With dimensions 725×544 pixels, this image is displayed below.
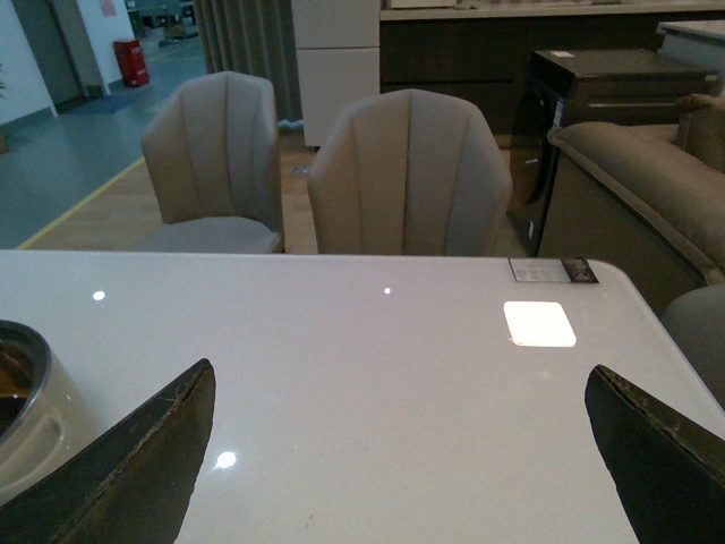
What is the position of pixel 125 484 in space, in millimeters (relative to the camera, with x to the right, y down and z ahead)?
(-36, 31, 68)

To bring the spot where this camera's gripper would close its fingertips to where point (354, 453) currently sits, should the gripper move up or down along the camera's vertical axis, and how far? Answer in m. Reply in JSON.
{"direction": "down", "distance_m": 0.166}

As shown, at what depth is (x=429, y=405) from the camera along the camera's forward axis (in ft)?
1.781

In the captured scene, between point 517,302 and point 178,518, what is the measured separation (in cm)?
69.7

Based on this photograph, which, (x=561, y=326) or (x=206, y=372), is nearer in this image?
(x=206, y=372)

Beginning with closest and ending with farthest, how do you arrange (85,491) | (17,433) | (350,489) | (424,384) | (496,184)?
(85,491) → (17,433) → (350,489) → (424,384) → (496,184)

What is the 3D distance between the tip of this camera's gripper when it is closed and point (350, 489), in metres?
0.392

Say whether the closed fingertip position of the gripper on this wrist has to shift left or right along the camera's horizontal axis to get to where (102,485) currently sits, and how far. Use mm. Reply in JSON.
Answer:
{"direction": "left", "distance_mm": 45}

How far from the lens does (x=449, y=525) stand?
417 mm

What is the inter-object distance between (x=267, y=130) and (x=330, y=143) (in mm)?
308

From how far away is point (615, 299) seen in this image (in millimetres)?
722

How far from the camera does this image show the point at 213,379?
10.2cm

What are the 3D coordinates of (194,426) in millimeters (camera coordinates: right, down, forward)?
(-33, 29, 88)

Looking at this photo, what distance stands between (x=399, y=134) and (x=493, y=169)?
0.732 ft

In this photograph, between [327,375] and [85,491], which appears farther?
[327,375]

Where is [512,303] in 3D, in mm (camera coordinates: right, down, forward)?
(239, 41, 720)

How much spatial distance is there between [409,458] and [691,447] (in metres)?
0.437

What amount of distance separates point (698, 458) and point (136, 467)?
8.9cm

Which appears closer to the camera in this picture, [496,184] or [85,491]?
[85,491]

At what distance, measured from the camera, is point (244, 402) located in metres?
0.543

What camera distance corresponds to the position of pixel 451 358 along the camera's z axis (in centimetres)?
61.3

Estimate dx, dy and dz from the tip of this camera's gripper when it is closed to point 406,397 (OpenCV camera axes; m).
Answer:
(0.045, 0.125, 0.453)

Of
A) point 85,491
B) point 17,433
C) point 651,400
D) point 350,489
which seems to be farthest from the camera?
point 350,489

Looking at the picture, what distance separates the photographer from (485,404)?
543mm

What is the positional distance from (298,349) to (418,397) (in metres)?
0.182

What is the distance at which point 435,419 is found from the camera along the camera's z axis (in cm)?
52.2

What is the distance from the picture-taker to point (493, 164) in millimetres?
944
